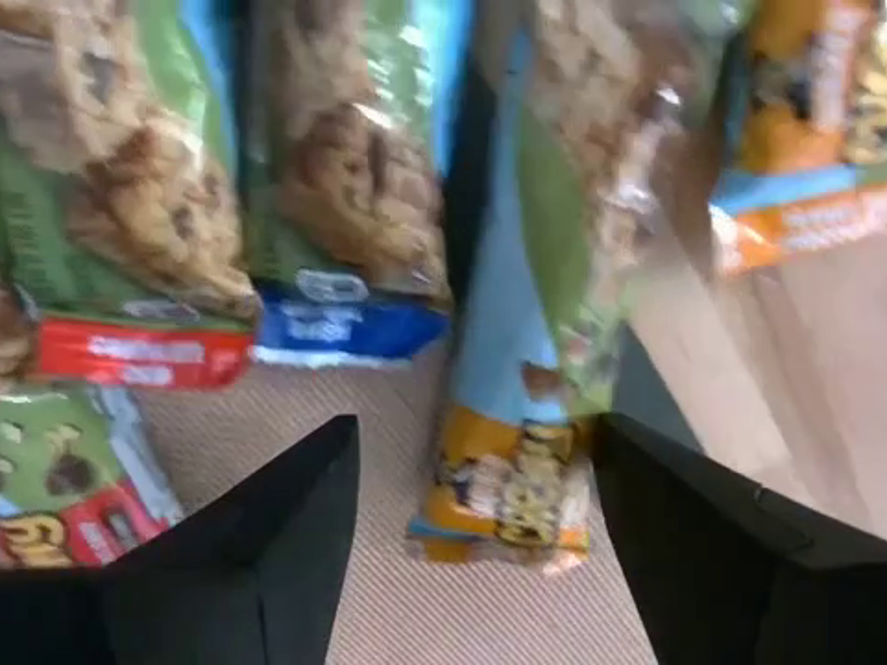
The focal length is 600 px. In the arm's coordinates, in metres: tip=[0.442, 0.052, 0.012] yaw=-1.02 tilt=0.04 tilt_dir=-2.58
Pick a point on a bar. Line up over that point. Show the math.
Bar: pixel (514, 490)
Going straight down, the gripper lands at: (477, 437)
Offset right in the image ≈ 0.007 m
Offset up in the image ≈ -0.010 m
Image right, in the arm's axes = (cos(yaw), sin(yaw)) = (cos(-1.02), sin(-1.02)) = (0.523, -0.852)
Image up, in the arm's axes = (-sin(yaw), cos(yaw)) = (0.852, 0.523)
Move = offset right × image right + offset up × image up = 0.007 × (0.523, -0.852) + (-0.010) × (0.852, 0.523) = (-0.005, -0.011) m
Goal = tip + move = (0.442, 0.052) + (-0.005, -0.011) = (0.437, 0.041) m
Length of the move = √((-0.005)² + (-0.011)²) = 0.012 m
Lined up already (within 0.02 m)? 0.012 < 0.02, so yes
